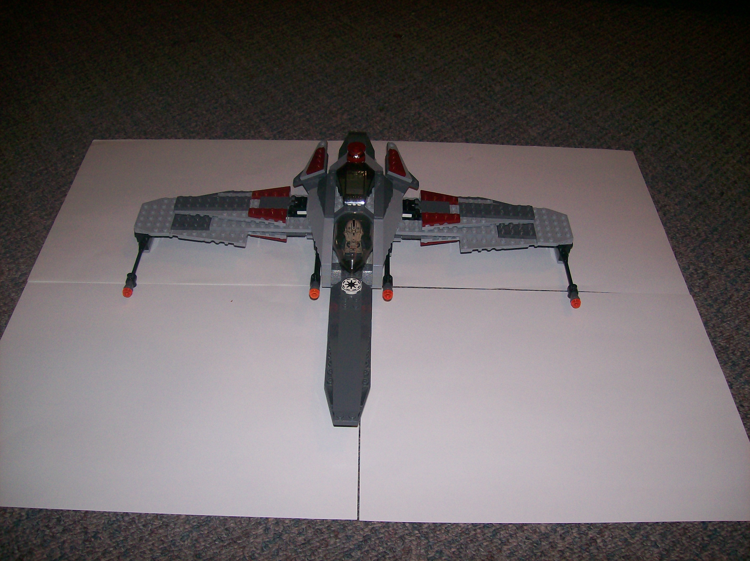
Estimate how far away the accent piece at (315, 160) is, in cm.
69.6
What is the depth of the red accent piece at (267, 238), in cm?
65.9
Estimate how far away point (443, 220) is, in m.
0.649
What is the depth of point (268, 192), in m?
0.669
